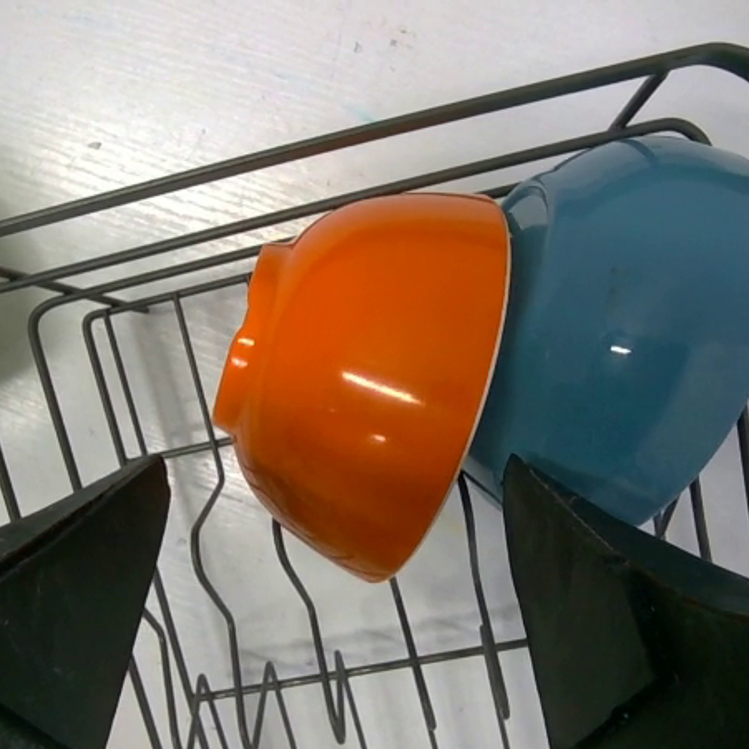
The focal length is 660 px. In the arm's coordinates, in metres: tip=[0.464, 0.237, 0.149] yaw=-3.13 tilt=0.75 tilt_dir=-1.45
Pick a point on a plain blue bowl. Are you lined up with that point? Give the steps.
Plain blue bowl: at (650, 249)
Where the gripper would land if lowered vertically: (333, 474)
Error right in the image: about 0.069 m
Error up in the image: about 0.051 m
Image right, in the arm's axes = (cos(yaw), sin(yaw)) = (cos(-3.13), sin(-3.13)) = (-1.000, -0.012)
Image up, in the arm's axes = (-sin(yaw), cos(yaw)) = (0.012, -1.000)
Move = error right * image right + error up * image up = 0.069 * (-1.000, -0.012) + 0.051 * (0.012, -1.000) = (-0.068, -0.052) m
Target = tip + move = (0.464, 0.237) + (-0.068, -0.052) = (0.396, 0.185) m
Distance to move = sqrt((-0.068)^2 + (-0.052)^2) = 0.086 m
Lined up (within 0.02 m)? 0.086 >= 0.02, so no
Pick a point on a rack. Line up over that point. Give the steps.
Rack: at (188, 734)
Where the gripper would land if lowered vertically: (333, 474)
Error right in the image: about -0.091 m
Error up in the image: about -0.167 m
Image right, in the arm's axes = (cos(yaw), sin(yaw)) = (cos(-3.13), sin(-3.13)) = (-1.000, -0.012)
Image up, in the arm's axes = (-sin(yaw), cos(yaw)) = (0.012, -1.000)
Move = error right * image right + error up * image up = -0.091 * (-1.000, -0.012) + (-0.167) * (0.012, -1.000) = (0.089, 0.168) m
Target = tip + move = (0.464, 0.237) + (0.089, 0.168) = (0.553, 0.405) m
Distance to move = sqrt(0.089^2 + 0.168^2) = 0.190 m
Lined up before moving (within 0.02 m)? 0.190 >= 0.02, so no
